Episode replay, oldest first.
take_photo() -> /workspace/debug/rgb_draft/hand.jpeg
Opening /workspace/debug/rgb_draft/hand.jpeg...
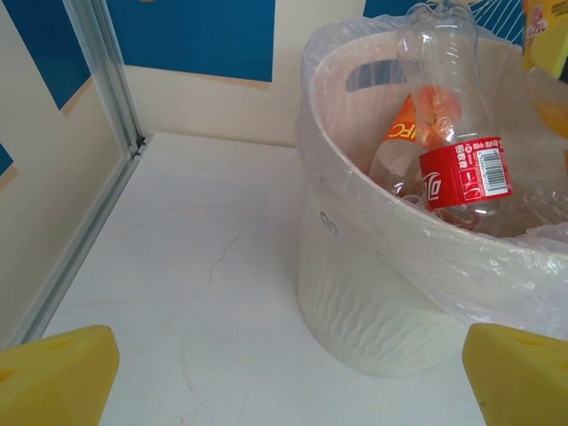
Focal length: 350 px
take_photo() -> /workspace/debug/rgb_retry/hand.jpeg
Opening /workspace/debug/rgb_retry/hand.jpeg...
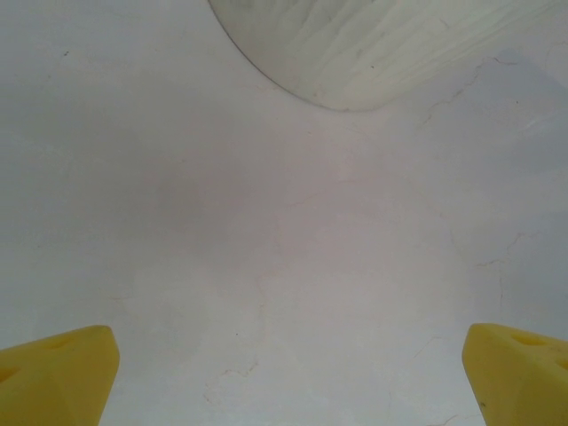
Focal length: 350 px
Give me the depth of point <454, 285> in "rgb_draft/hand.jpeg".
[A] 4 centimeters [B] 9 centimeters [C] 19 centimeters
C
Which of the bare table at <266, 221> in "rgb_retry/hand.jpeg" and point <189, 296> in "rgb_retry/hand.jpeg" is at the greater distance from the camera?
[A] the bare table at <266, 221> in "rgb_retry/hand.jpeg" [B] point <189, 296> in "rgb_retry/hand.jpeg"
A
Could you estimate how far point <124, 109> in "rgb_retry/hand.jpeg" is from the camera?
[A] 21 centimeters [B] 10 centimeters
A
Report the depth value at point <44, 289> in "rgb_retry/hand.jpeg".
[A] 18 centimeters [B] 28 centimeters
A
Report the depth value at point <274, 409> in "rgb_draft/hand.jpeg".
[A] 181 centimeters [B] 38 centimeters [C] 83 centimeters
B
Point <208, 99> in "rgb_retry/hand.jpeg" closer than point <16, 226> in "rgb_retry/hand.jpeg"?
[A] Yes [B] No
B
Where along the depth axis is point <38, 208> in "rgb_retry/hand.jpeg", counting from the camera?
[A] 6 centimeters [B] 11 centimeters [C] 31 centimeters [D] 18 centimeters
D
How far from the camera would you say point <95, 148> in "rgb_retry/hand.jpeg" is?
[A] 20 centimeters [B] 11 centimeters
A
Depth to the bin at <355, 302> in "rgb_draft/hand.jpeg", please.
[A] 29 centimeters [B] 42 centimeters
A
